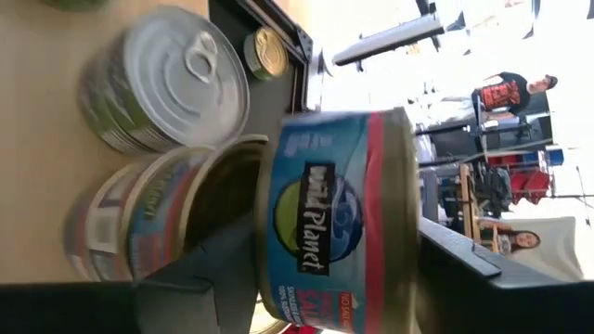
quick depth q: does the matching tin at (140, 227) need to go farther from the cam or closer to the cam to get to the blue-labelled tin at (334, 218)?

Closer

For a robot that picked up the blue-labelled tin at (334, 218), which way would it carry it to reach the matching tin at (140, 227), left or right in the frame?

Left

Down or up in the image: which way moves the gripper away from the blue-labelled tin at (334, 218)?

Down

